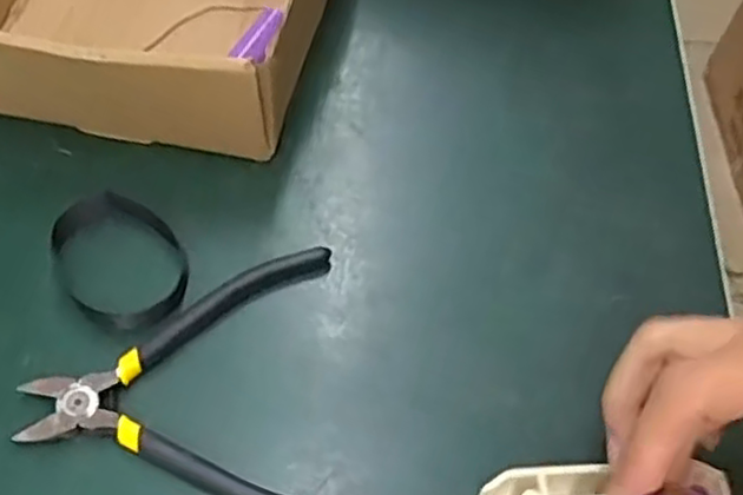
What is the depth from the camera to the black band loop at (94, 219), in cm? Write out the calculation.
Edge pixels: (119, 195), (119, 334)
Physical span parallel to the image plane ≈ 6.5 cm
Span in the image = 334 - 195 = 139 px
Focal length ≈ 820 px
Depth = focal length × physical span / span in the image = 820 × 6.5 / 139 = 38.3 cm
